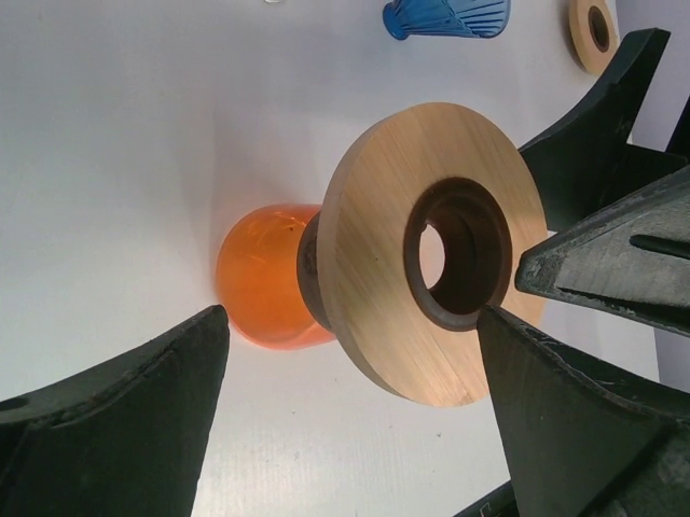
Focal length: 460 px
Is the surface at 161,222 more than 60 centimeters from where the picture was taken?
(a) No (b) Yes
a
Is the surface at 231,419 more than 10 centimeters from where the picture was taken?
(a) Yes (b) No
a
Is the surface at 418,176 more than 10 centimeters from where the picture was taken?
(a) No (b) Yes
b
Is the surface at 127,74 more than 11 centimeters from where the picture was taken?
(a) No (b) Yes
b
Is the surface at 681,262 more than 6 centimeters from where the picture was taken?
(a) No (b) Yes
b
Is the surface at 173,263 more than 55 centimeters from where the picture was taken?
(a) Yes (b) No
b
